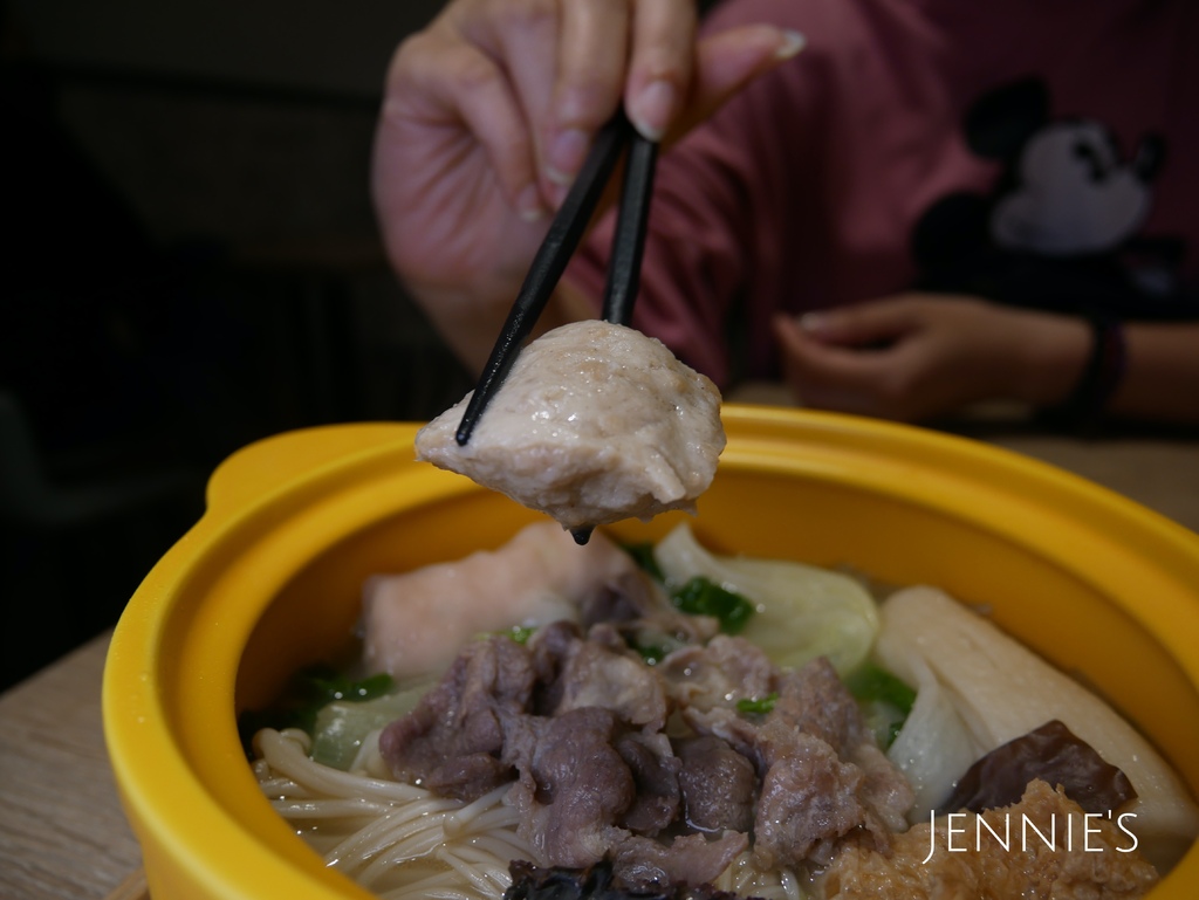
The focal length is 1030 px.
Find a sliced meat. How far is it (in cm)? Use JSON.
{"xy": [463, 722], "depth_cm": 22.3}
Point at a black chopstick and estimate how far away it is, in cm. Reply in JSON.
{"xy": [562, 252], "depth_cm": 20.9}
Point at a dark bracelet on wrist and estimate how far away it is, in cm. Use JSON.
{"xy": [1097, 372], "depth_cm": 41.2}
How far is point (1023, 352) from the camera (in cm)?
42.5
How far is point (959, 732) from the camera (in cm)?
22.8
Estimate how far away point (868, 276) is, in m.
0.499
